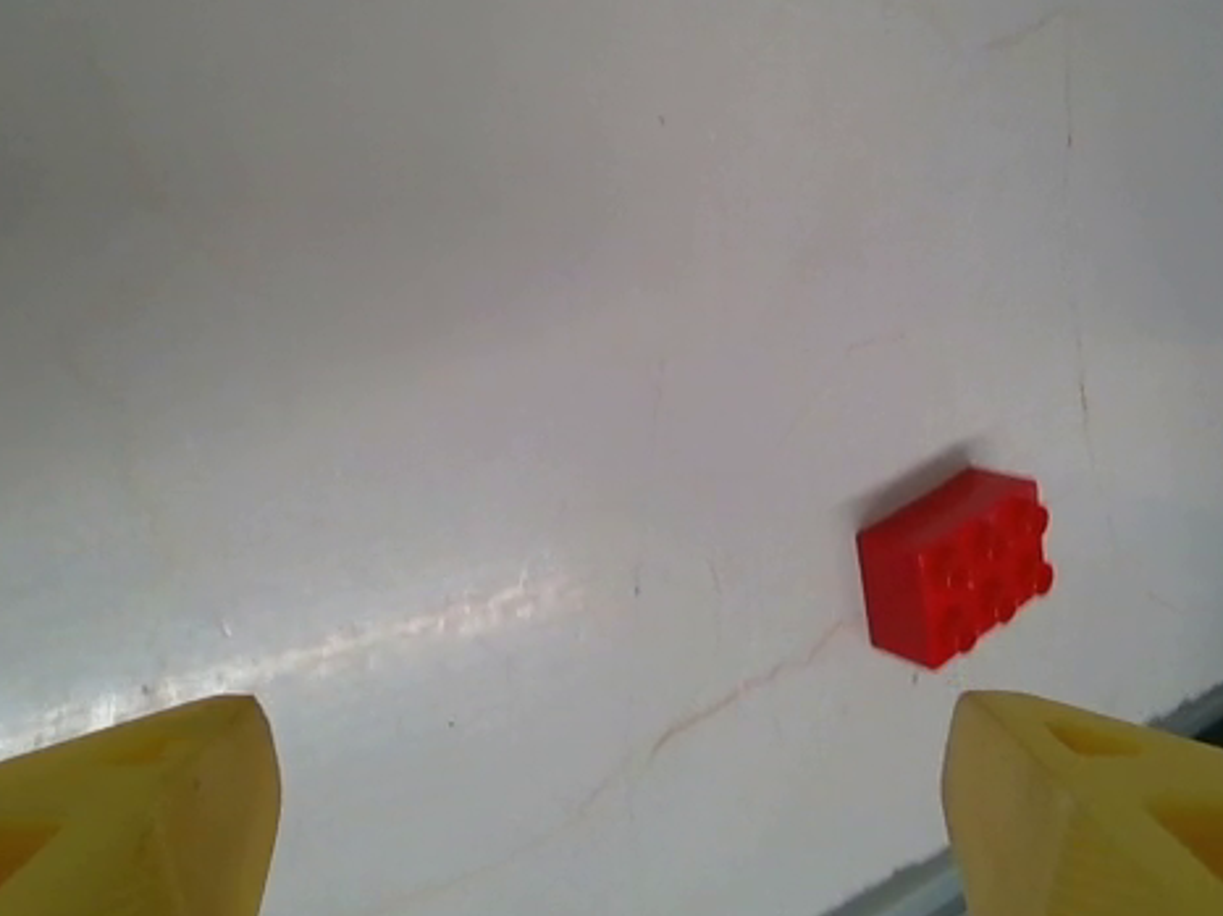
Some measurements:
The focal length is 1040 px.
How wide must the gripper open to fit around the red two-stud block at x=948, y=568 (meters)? 0.034 m
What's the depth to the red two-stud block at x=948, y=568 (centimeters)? 24.1 cm
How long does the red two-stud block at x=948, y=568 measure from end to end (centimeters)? 5.3 cm
